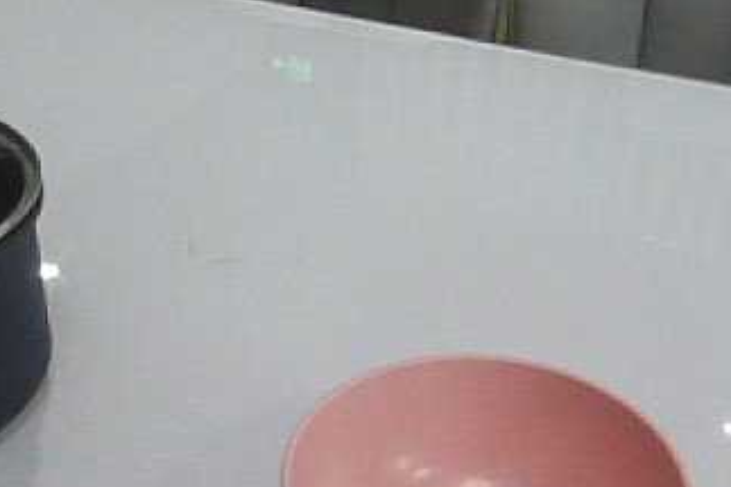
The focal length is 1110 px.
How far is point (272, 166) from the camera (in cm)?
68.0
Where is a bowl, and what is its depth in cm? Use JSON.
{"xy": [462, 449], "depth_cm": 42.7}
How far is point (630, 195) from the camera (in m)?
0.68
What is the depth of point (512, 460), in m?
0.43
